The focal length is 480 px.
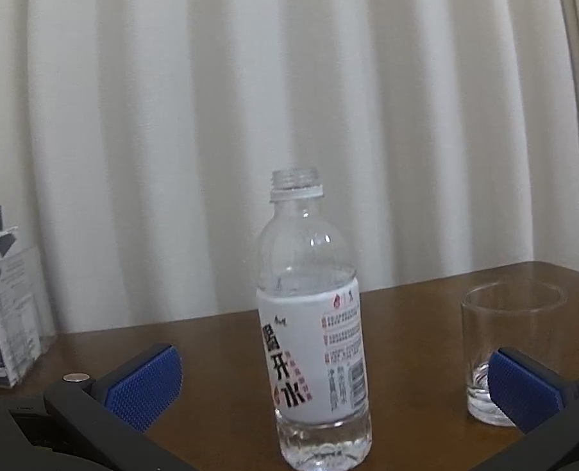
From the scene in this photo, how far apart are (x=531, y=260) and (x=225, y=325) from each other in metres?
0.466

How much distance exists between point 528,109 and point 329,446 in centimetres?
60.6

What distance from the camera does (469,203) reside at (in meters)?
0.659

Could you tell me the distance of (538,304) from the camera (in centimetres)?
28.9

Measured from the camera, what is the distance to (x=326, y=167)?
2.104ft

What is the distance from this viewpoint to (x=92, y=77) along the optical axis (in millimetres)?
564

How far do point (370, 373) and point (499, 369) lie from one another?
0.931 ft

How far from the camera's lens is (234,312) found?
25.26 inches

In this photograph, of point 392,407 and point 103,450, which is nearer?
point 103,450

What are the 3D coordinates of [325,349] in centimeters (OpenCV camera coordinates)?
(1.8, 6.0, 24.6)

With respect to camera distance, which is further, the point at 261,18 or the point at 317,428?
the point at 261,18

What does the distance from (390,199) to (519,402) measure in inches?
22.49

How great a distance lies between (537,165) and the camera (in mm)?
652

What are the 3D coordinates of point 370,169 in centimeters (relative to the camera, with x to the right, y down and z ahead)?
(10.9, -9.0, 64.1)

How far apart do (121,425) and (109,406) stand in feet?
0.071

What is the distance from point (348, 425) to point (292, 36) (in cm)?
52.4

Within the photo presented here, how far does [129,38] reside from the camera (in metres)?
0.562

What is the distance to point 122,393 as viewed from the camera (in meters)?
0.103

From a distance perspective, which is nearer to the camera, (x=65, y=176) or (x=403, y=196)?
(x=65, y=176)

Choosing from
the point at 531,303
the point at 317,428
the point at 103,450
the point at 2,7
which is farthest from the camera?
the point at 2,7

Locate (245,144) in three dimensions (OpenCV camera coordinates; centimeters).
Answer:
(-5.8, -11.8, 61.0)

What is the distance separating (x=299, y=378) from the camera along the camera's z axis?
0.249 metres

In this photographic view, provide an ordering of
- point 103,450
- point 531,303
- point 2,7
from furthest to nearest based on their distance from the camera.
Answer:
point 2,7
point 531,303
point 103,450
